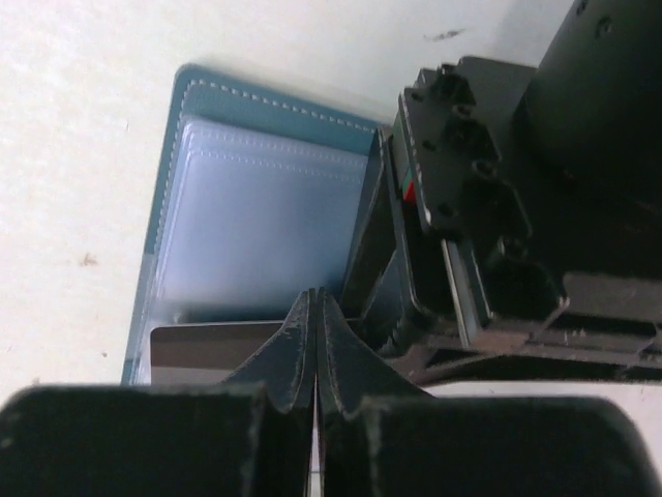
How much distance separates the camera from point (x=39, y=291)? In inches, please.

5.3 inches

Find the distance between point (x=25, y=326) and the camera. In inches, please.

5.5 inches

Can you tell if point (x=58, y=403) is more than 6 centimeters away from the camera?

nope

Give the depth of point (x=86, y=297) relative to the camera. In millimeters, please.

141 millimeters

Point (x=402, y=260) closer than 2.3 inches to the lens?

nope

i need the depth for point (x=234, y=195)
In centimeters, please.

13.1 centimeters

